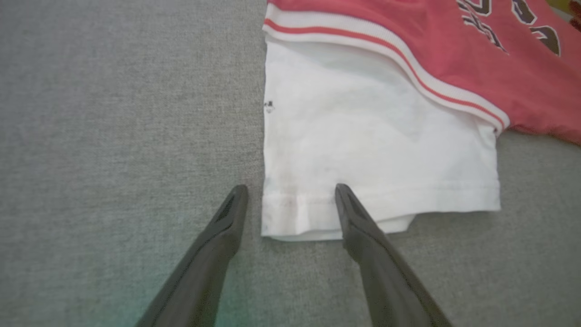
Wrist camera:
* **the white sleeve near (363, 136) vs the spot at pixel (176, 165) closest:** The spot at pixel (176, 165).
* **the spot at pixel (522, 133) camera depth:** 14.7cm.
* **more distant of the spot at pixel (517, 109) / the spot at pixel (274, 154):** The spot at pixel (517, 109).
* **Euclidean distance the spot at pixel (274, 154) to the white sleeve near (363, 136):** 4.8cm.
